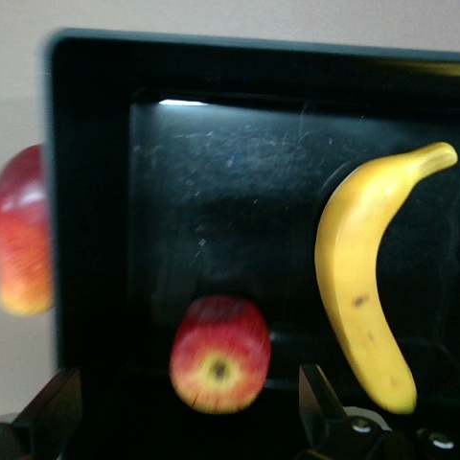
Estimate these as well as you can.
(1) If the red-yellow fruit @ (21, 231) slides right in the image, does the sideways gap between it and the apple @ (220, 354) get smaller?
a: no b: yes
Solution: b
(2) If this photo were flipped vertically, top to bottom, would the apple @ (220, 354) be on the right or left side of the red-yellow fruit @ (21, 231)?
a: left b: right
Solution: b
